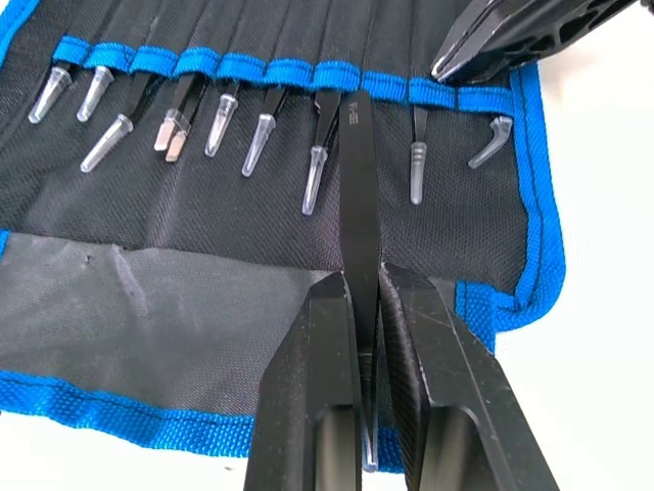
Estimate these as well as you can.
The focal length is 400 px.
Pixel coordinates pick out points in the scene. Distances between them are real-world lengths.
- pixel [563, 163] → pixel [434, 359] length: 4.9 inches.
- pixel [277, 383] distance from lens: 2.5 inches.
- depth to pixel [430, 380]: 2.4 inches.
- camera-to-pixel [563, 163] distance: 5.9 inches.
